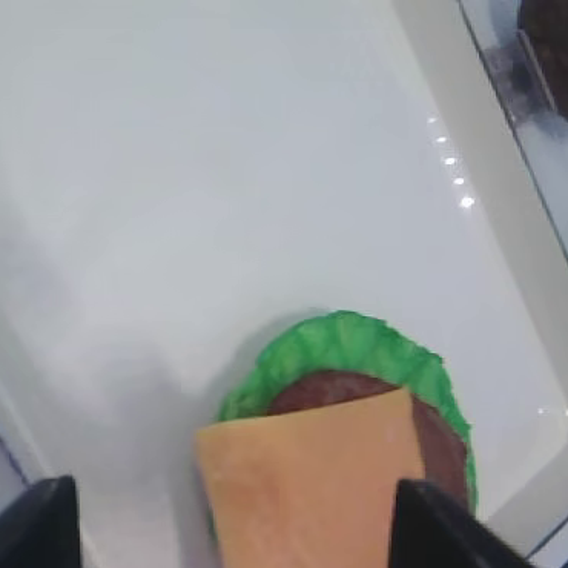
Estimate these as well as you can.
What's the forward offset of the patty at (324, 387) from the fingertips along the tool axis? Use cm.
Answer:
About 12.4 centimeters
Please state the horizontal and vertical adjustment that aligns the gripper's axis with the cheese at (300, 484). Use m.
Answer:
0.021 meters to the right and 0.058 meters down
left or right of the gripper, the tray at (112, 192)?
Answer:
Left
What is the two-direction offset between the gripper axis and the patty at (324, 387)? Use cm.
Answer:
3.1 centimeters to the right and 3.7 centimeters down
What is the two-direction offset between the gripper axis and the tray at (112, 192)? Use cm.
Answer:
4.1 centimeters to the left and 2.0 centimeters up
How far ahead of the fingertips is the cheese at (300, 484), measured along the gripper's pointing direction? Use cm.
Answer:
About 9.8 centimeters
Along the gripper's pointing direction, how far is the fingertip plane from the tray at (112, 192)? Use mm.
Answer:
About 164 millimeters
